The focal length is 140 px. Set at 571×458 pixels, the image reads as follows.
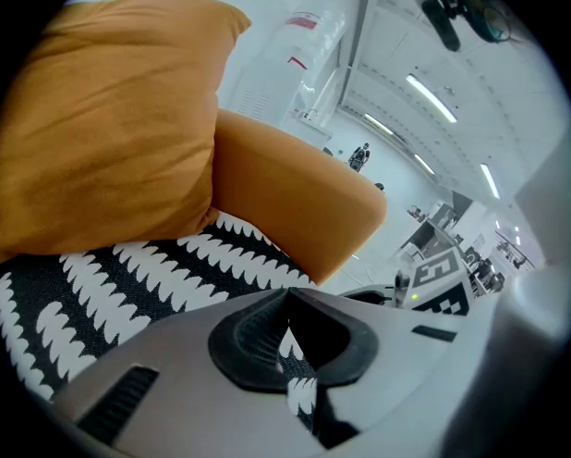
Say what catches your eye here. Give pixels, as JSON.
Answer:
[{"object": "blanket", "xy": [133, 278]}]

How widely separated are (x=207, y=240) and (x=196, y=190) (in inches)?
2.71

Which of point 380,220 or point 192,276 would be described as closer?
point 192,276

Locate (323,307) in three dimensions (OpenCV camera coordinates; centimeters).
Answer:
(2.3, 4.8, 7.6)

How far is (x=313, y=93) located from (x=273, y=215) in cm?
276.5

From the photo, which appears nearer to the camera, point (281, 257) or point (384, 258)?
point (281, 257)

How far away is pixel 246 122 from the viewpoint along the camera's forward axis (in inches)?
6.45

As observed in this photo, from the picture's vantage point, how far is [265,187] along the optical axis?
0.615ft

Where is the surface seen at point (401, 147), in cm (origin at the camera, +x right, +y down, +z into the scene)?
(415.6, -287.2, 360.9)

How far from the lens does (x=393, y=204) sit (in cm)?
287.7

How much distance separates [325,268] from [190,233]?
0.22 metres

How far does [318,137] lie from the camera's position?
1272 mm

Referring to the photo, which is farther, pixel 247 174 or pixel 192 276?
pixel 247 174

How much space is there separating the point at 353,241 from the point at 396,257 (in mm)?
2065

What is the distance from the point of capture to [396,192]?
430.4cm

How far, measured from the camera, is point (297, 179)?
6.81 inches

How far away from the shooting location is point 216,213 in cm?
21.1

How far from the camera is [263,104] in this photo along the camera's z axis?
1.472 ft
